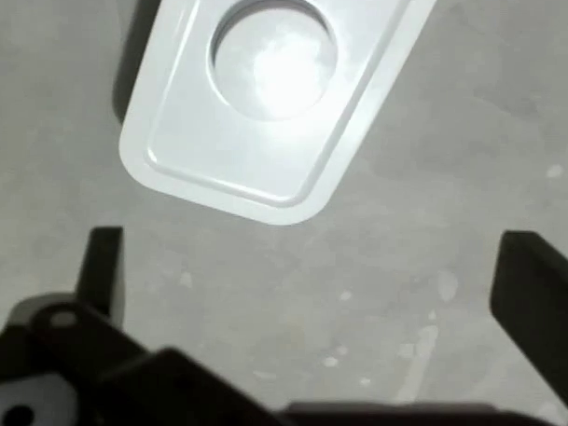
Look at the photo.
distance from the spot at (523, 227) to the spot at (135, 388)? Answer in millimeters.
=> About 347 mm.
distance from the spot at (30, 2) to the spot at (33, 229)? Answer in millimeters.
=> About 131 mm.
distance from the spot at (469, 58) to the spot at (303, 93)? Answer in millimeters.
=> About 87 mm.
please estimate depth for the spot at (469, 58)
Answer in millimeters.
=> About 342 mm.
Checking: how far is the spot at (523, 227) from my camera right now? Answer in millimeters.
=> About 402 mm.
Give me the depth of the spot at (303, 93). Answer in millimeters.
=> About 315 mm.
